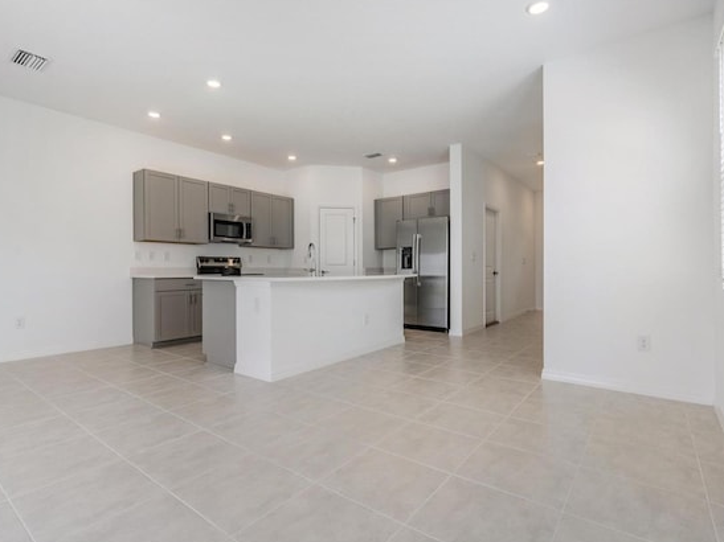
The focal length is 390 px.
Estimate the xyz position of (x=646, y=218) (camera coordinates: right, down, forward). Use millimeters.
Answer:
(2223, -410, 3177)

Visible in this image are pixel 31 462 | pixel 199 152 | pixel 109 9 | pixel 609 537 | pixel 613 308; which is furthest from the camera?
pixel 199 152

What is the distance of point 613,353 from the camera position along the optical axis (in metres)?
3.30

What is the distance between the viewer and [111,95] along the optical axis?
3999mm

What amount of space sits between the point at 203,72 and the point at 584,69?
11.1 feet

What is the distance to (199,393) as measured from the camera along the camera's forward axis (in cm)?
307

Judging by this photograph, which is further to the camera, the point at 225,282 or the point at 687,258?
the point at 225,282

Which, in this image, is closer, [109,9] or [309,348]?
[109,9]

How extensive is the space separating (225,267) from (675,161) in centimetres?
542

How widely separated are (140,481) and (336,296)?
2642 mm

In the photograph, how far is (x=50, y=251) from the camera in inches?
172

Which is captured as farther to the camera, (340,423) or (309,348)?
(309,348)

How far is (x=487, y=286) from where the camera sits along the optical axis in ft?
23.8

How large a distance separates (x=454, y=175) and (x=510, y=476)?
15.7ft

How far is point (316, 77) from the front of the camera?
3.73m

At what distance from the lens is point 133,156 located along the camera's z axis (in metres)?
5.10

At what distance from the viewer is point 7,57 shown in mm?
3234

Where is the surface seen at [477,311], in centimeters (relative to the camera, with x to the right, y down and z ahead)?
(188, 66, 650)

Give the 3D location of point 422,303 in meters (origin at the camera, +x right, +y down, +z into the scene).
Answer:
(0.98, 0.53, 6.42)

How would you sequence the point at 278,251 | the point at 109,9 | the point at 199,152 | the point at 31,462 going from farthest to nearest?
the point at 278,251, the point at 199,152, the point at 109,9, the point at 31,462

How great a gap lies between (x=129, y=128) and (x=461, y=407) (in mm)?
5229

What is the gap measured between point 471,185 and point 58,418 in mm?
5792

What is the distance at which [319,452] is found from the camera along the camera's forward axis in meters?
2.11
